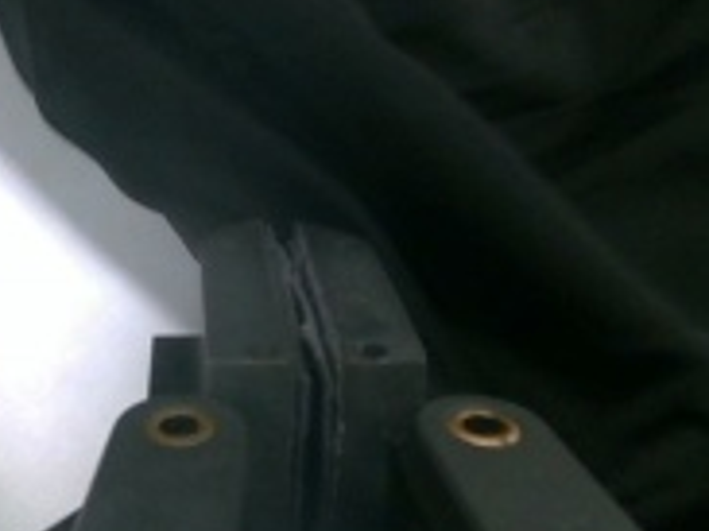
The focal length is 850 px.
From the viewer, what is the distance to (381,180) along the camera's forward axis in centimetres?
11.5

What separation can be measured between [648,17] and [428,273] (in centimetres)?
7.3

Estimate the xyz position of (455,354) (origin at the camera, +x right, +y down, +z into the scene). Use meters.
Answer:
(0.013, 0.012, 0.121)

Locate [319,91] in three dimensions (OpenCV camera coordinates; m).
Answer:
(-0.005, -0.024, 0.115)

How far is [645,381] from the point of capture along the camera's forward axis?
11.5 cm

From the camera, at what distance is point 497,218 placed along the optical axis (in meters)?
0.115

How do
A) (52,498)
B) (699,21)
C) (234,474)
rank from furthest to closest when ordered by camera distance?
(699,21), (52,498), (234,474)

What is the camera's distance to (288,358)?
0.077m

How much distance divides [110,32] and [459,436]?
7.8cm

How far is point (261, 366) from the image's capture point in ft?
0.251

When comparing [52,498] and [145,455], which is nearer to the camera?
[145,455]

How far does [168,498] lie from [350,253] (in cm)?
4.4

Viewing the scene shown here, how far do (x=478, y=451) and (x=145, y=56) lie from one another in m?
0.075

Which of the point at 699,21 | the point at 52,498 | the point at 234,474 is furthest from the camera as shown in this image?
the point at 699,21

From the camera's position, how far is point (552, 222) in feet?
0.381

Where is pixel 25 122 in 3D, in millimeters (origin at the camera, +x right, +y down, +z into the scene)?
(-56, -25, 137)

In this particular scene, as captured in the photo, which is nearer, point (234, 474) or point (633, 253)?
point (234, 474)

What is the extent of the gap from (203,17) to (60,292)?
0.154ft

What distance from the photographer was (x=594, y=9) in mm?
162

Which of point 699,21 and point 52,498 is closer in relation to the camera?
point 52,498

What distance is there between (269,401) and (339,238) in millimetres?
32

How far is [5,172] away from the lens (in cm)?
13.1

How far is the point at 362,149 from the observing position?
0.115 meters
